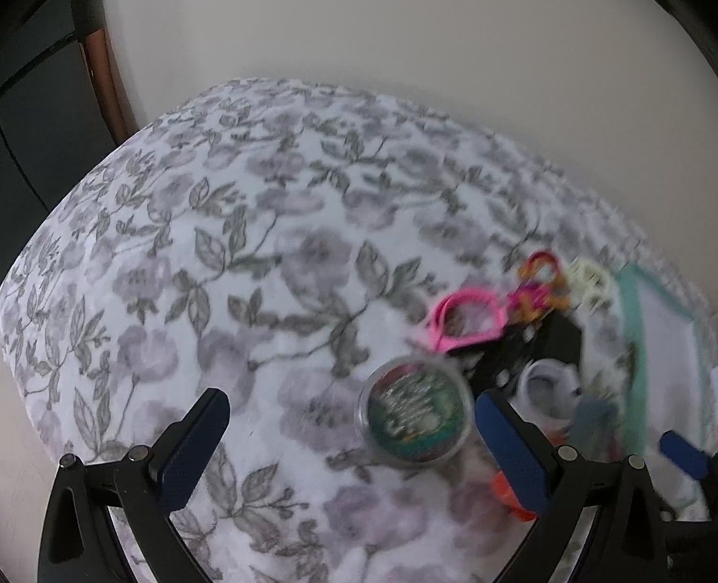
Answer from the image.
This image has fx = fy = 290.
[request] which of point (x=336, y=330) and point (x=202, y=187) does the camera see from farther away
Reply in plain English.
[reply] Depth comparison of point (x=336, y=330) and point (x=202, y=187): the farther is point (x=202, y=187).
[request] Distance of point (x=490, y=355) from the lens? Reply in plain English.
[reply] The estimated depth of point (x=490, y=355) from the camera is 18.9 cm.
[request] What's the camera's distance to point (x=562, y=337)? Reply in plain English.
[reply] Looking through the camera, point (x=562, y=337) is about 18.8 cm away.
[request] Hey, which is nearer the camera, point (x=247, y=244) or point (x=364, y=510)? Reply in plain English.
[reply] Point (x=247, y=244) and point (x=364, y=510) differ in depth, and the closer of them is point (x=364, y=510).
